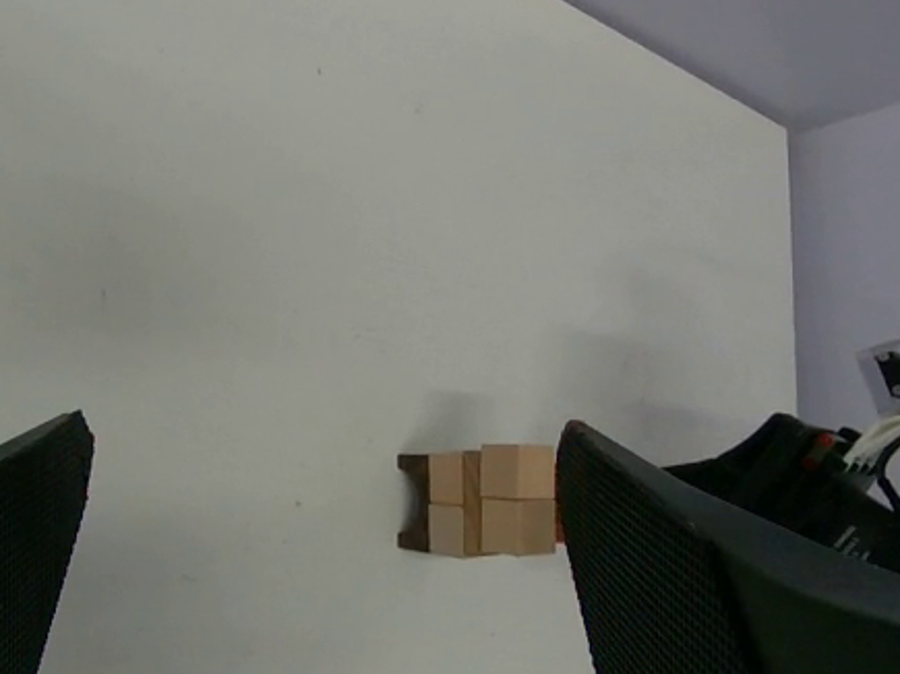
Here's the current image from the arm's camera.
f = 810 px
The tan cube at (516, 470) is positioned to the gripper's right.
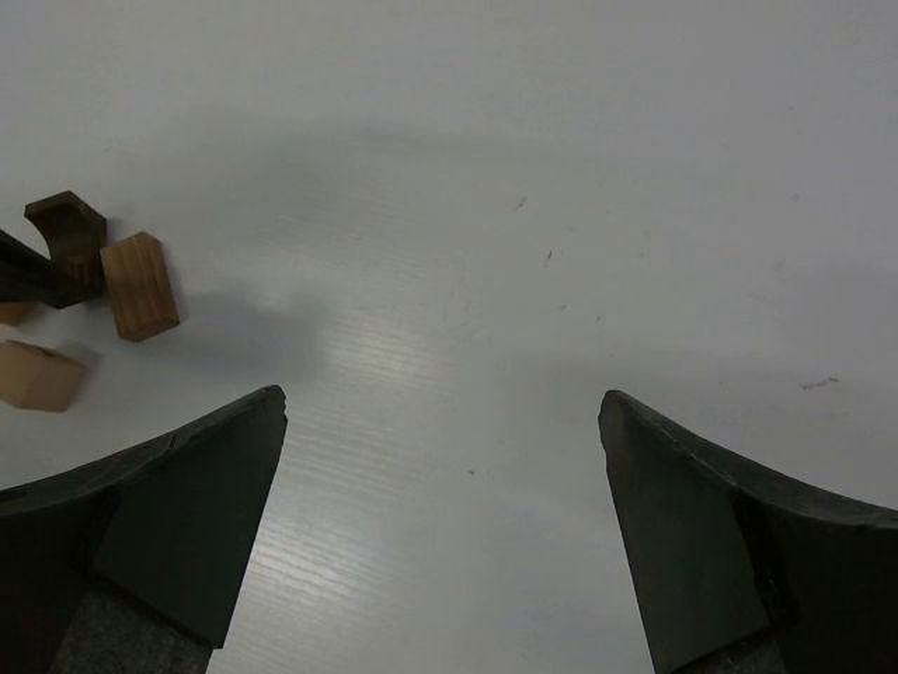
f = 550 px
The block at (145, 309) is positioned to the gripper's left.
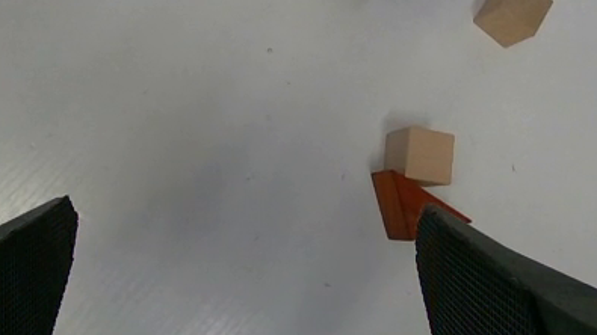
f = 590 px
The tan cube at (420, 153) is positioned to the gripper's right.
